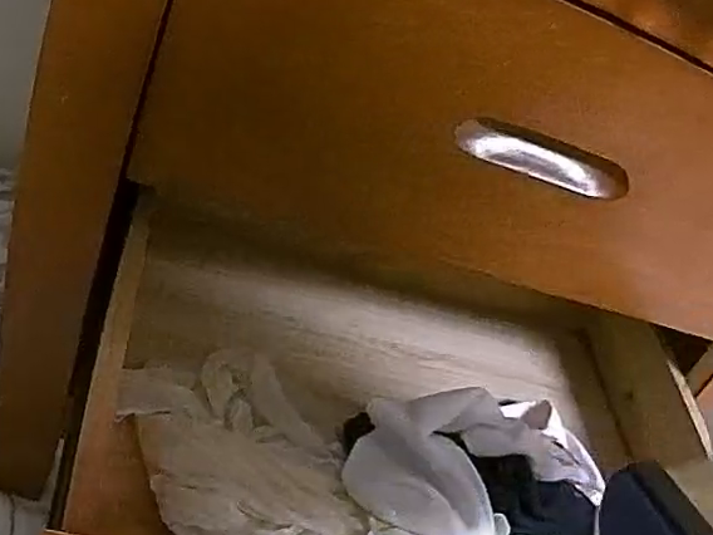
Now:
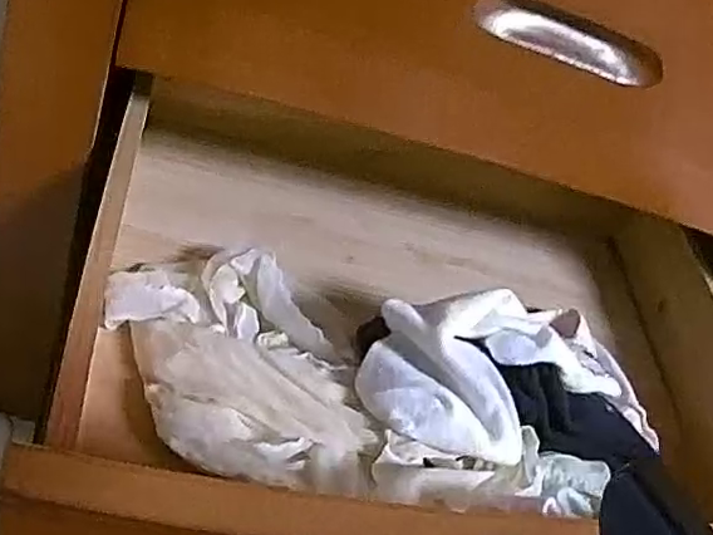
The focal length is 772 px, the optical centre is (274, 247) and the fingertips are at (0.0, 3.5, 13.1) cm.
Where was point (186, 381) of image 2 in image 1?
[187, 471]
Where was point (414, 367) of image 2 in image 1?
[395, 460]
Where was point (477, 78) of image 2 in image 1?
[458, 194]
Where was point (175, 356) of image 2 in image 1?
[177, 447]
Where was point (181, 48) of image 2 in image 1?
[187, 162]
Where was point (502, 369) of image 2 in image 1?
[477, 461]
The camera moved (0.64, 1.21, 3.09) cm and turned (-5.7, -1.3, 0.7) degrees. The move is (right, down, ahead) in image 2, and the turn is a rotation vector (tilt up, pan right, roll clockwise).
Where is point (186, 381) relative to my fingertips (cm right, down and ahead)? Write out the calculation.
Match in image 1: (187, 471)
Lens distortion: small
Without the rotation = (187, 471) rotated by (5.7, 1.3, -0.7) degrees = (209, 390)
Shift in x = 209 − 186 = 23 px
Pixels from centre = 209 − 274 = -65 px
Depth = (focal length × move right − pixels from centre × move ahead) ÷ shift = (772 × 0.64 − (-65) × 3.09) ÷ 23 = (494.08 − (-200.85)) ÷ 23 = 694.93 ÷ 23 = 30.2 cm
Right of the camera = (x − centre x) × depth ÷ focal length = (186 − 274) × 30.2 ÷ 772 = -3.4 cm
Down from the camera = (y − centre y) × depth ÷ focal length = (381 − 247) × 30.2 ÷ 772 = 5.2 cm
From the fingertips = (right, down, depth) − fingertips = (-3.4, 5.2, 30.2) − (0.0, 3.5, 13.1) = (-3.4, 1.7, 17.1) cm
Would the fingertips close on that exact spot? no
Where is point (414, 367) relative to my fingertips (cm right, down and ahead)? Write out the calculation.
Match in image 1: (395, 460)
Lens distortion: too large to triangulate
Depth by eye ≈ 31.4 cm
Right of the camera ≈ 5.8 cm
Down from the camera ≈ 5.0 cm
From the fingertips = (right, down, depth) − fingertips = (5.8, 5.0, 31.4) − (0.0, 3.5, 13.1) = (5.8, 1.5, 18.3) cm
Would the fingertips close on that exact spot? no
